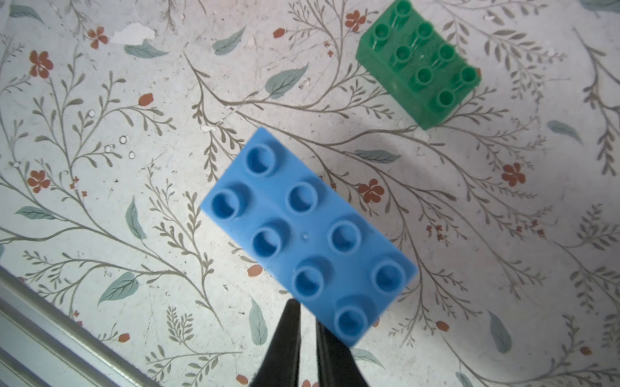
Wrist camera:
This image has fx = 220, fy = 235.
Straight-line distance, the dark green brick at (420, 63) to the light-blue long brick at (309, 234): 11.5cm.
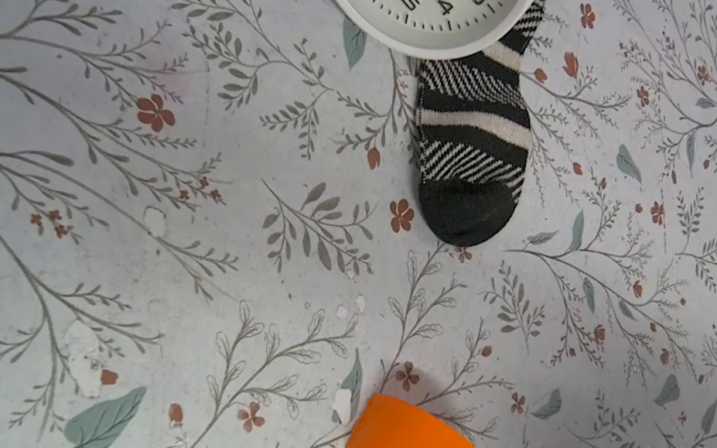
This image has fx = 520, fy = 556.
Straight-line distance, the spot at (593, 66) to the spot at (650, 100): 6.4cm.
